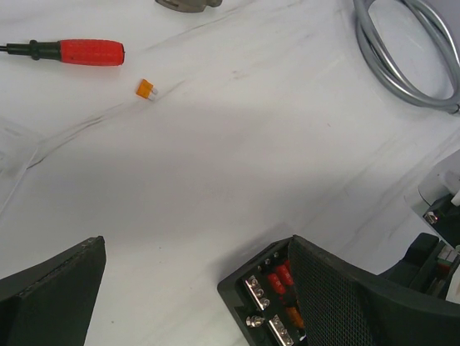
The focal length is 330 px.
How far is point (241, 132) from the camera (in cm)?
35.8
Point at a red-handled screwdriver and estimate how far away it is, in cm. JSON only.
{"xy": [86, 52], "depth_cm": 28.9}
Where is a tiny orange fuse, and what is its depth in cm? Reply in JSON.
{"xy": [145, 91], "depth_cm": 32.0}
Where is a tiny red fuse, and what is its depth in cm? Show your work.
Pixel: (274, 281)
Edge pixels: (270, 273), (282, 294)
Apparent size = sqrt((282 - 270)**2 + (294 - 273)**2) = 24 px
Real size ~ 2.1 cm
Depth = focal length * real size / apparent size = 330 * 2.1 / 24 = 28.9 cm
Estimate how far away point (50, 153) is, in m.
0.269
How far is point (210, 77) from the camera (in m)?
0.362
